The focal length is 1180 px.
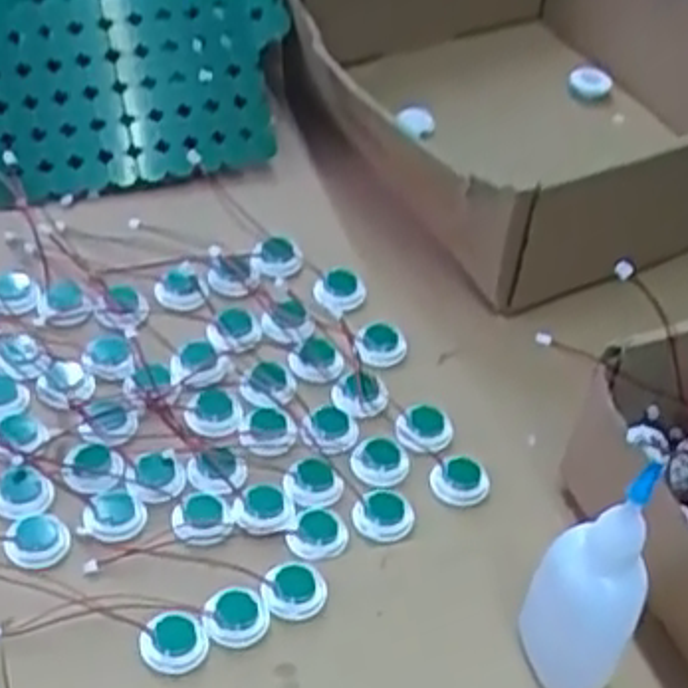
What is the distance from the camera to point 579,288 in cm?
54.6

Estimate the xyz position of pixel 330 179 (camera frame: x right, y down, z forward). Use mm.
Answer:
(-7, -79, 587)

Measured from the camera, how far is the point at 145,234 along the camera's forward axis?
542 mm

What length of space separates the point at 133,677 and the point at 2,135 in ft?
0.961

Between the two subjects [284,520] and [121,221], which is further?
[121,221]

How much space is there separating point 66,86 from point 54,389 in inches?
6.67

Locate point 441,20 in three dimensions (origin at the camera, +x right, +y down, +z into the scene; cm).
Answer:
(5.5, -18.3, 70.4)

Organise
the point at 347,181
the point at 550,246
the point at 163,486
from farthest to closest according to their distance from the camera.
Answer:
the point at 347,181
the point at 550,246
the point at 163,486

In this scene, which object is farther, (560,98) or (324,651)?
(560,98)

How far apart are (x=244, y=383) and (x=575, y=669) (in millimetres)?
180

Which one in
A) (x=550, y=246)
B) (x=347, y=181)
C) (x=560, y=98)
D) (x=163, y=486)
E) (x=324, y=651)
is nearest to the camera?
(x=324, y=651)

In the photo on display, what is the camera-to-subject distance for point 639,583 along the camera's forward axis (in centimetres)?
36.6

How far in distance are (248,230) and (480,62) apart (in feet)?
0.643

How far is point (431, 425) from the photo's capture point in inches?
18.95

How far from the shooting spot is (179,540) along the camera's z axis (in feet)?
1.400

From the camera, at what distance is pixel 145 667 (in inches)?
15.32

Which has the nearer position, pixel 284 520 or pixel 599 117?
pixel 284 520

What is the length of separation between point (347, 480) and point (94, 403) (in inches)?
4.15

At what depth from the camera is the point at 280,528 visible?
0.435 m

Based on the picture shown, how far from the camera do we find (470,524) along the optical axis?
45.2cm

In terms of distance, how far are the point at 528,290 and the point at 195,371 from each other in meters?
0.153

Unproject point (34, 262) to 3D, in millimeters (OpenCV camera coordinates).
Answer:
(-136, -35, 523)

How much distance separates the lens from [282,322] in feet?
1.687
